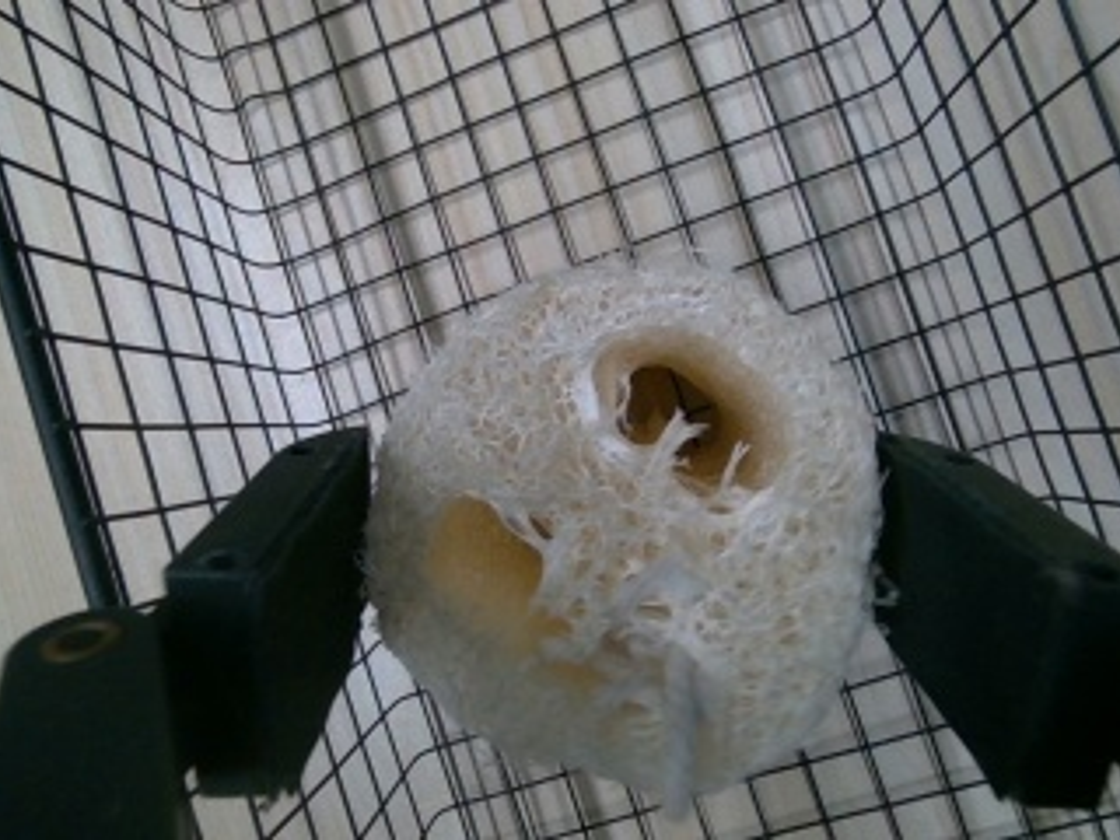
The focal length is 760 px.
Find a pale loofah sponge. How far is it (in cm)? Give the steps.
Position in the image: (621, 526)
Opposite edges: (550, 760), (709, 271)
Span in the image = √((709 − 550)² + (760 − 271)²) = 514 px
True span ≈ 5.6 cm
Depth = focal length × true span ÷ span in the image = 760 × 5.6 ÷ 514 = 8.3 cm
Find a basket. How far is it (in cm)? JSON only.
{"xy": [271, 176], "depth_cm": 18.2}
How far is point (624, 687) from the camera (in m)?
0.078
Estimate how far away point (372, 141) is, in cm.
17.9
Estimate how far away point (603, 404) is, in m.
0.081
